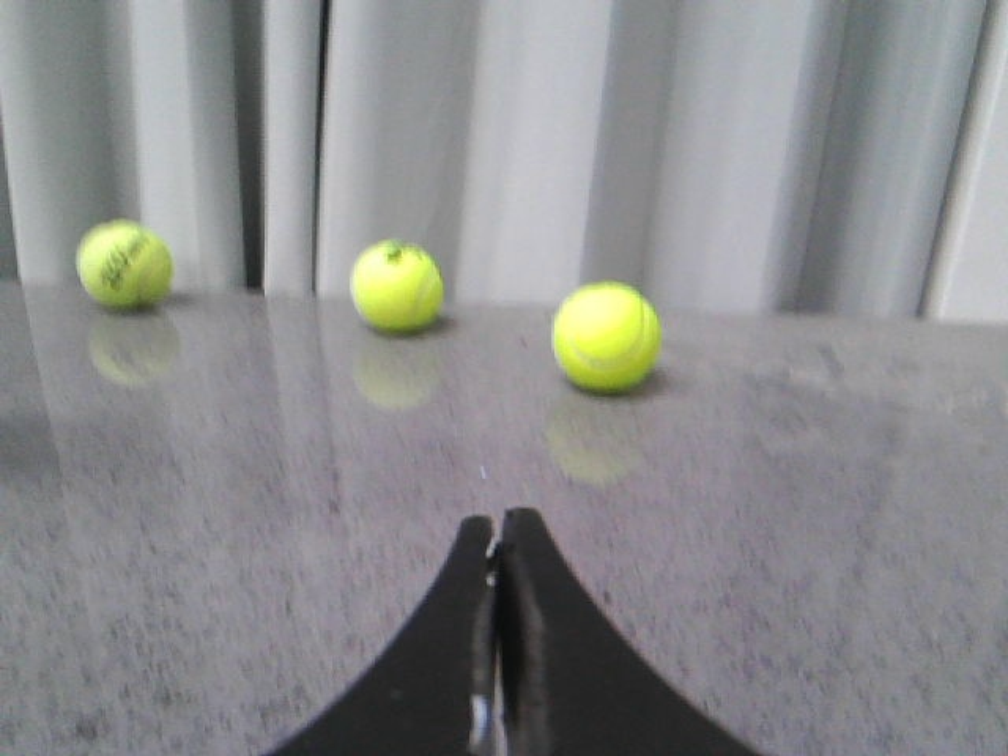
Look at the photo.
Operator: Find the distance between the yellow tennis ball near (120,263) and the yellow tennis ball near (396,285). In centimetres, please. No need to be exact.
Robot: 21
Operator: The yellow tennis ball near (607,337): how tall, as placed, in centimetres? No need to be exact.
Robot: 6
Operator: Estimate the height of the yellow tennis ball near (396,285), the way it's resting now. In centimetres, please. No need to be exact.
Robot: 6
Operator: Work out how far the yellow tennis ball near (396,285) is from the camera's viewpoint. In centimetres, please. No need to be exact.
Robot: 55
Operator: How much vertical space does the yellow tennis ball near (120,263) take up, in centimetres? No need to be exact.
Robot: 6
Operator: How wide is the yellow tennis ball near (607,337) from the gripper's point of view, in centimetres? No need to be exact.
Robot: 6
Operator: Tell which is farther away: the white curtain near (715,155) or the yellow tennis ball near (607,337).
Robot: white curtain
